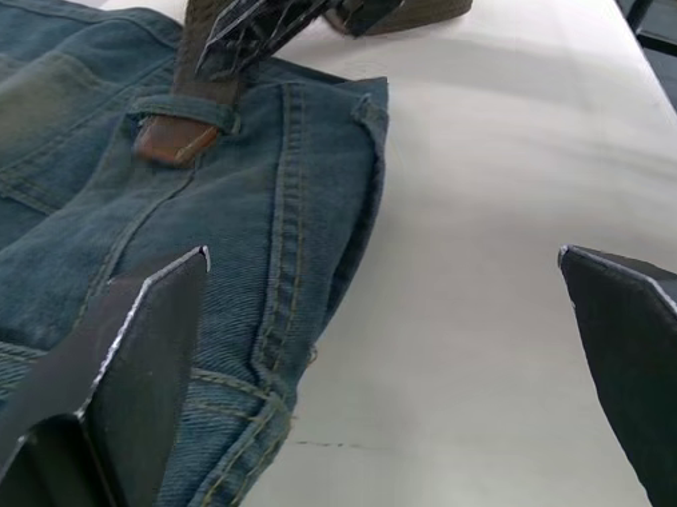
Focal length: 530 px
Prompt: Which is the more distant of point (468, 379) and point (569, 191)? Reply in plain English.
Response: Ranking point (468, 379) and point (569, 191) by depth, the farther comes out as point (569, 191).

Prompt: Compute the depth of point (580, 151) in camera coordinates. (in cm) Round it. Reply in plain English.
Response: From the look of it, point (580, 151) is 29 cm from the camera.

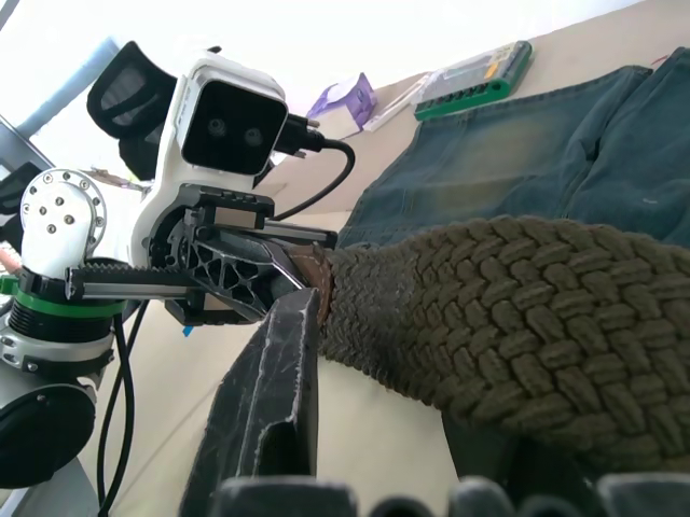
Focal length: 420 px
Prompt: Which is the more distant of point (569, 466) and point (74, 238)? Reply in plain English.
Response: Ranking point (569, 466) and point (74, 238) by depth, the farther comes out as point (74, 238).

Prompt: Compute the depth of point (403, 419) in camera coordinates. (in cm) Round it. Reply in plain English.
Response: From the look of it, point (403, 419) is 28 cm from the camera.

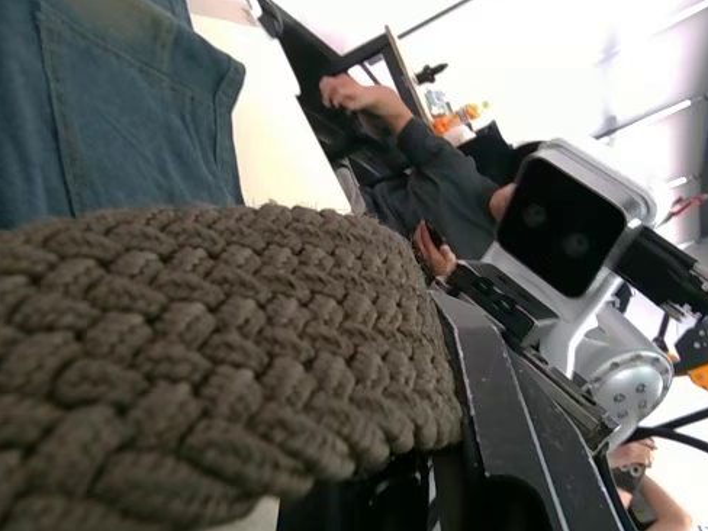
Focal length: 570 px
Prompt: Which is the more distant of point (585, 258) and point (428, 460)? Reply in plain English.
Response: Ranking point (585, 258) and point (428, 460) by depth, the farther comes out as point (585, 258).

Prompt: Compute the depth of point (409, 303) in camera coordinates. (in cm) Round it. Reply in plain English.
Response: From the look of it, point (409, 303) is 7 cm from the camera.

